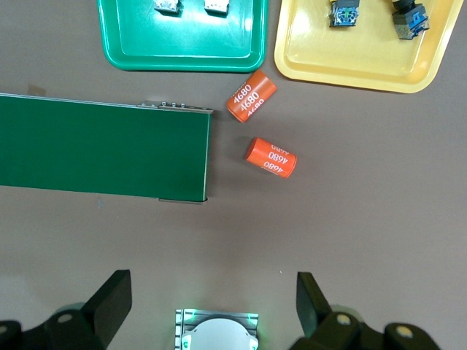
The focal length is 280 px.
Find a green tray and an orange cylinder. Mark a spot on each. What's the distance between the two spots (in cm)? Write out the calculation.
Green tray: pixel (143, 39), depth ≈ 45.2 cm
Orange cylinder: pixel (270, 157), depth ≈ 49.0 cm
Gap across the image ≈ 28.0 cm
Depth gap = 49.0 - 45.2 = 3.8 cm
Distance = √(gap across the image² + depth gap²) = √(28.0² + 3.8²) = 28.3 cm
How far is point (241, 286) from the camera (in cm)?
64.5
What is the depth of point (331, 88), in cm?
48.4
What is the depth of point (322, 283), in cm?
64.2
